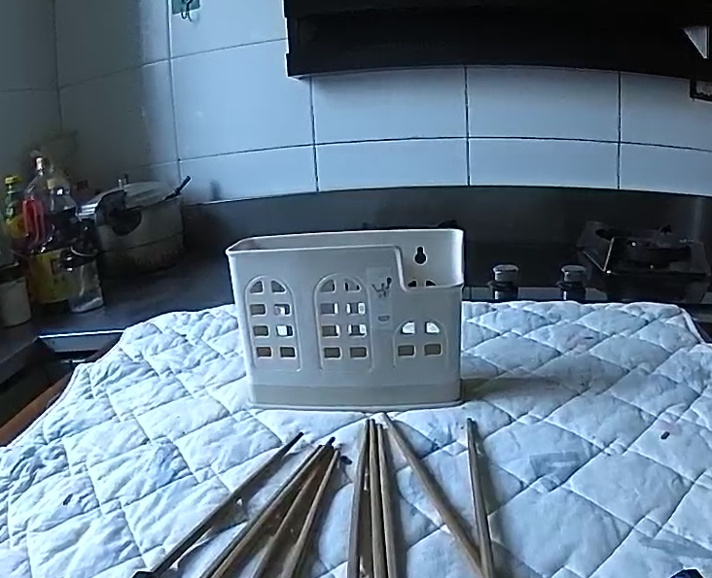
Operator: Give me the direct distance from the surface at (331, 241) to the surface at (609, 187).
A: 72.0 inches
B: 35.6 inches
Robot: B
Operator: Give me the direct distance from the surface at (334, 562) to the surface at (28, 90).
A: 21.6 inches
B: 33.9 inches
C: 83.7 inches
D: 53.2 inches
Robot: D
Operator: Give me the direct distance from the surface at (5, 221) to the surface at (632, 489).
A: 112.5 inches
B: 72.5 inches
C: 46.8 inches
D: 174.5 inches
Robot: C
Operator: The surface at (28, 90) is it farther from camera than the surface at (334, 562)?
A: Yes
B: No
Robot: A
